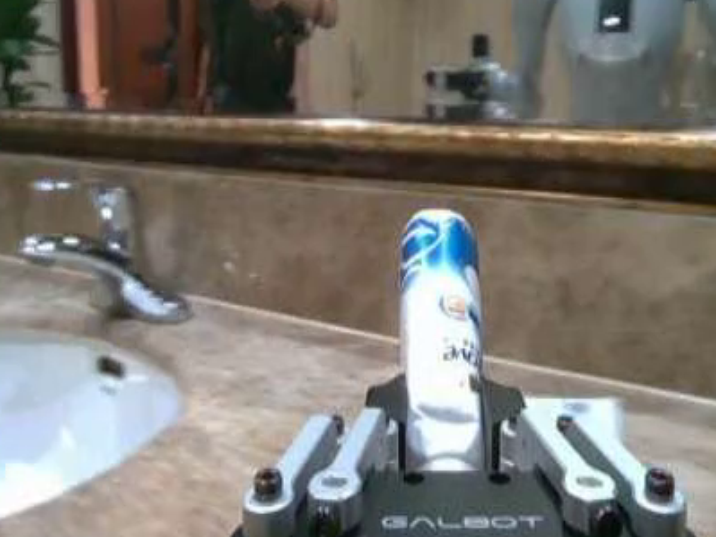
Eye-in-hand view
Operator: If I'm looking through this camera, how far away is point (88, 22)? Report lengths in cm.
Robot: Point (88, 22) sits about 234.2 cm away.
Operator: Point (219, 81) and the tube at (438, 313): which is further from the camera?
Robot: Point (219, 81) is deeper.
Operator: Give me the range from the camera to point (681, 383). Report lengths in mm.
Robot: I'd say 500 mm.
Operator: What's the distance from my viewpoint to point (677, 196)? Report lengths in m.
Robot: I'd say 0.487 m.
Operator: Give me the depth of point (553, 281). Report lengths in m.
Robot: Roughly 0.550 m.
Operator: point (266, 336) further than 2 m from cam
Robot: no
